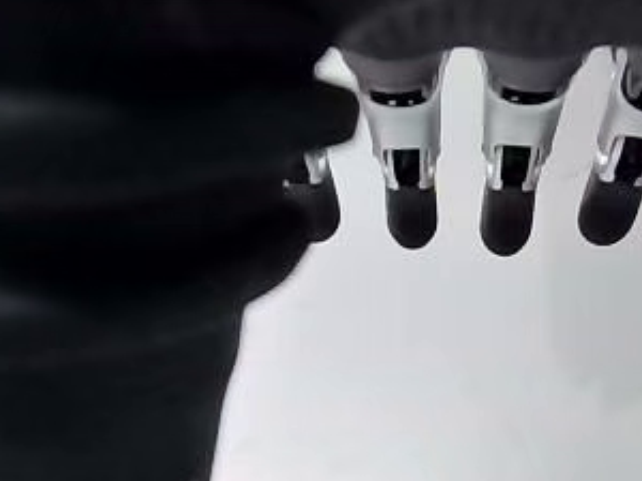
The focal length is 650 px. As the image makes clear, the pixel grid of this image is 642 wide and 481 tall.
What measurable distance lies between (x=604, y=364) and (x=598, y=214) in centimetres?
58.8

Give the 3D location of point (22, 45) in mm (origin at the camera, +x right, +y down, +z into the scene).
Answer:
(-21, -14, 53)

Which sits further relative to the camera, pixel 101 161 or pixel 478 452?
pixel 478 452

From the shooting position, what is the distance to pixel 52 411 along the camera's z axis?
6.6 cm

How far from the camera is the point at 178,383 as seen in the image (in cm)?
7.1

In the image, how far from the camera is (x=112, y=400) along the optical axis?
0.067 m

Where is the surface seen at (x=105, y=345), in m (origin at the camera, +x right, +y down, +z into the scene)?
(-0.020, 0.010, 0.063)

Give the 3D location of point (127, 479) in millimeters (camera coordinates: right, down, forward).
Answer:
(-21, 27, 71)

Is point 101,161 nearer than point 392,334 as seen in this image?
Yes

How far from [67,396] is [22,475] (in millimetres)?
11

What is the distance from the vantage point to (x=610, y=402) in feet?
2.207

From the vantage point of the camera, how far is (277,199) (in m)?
0.073

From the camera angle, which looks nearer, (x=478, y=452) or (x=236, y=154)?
(x=236, y=154)

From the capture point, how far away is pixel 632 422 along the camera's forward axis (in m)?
0.670

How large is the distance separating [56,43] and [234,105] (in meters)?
0.015

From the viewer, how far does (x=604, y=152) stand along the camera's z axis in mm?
141

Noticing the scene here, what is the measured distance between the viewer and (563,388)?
677 millimetres

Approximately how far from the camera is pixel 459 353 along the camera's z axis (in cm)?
68.6

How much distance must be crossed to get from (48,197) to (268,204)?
2.2 centimetres

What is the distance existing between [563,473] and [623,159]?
24.93 inches
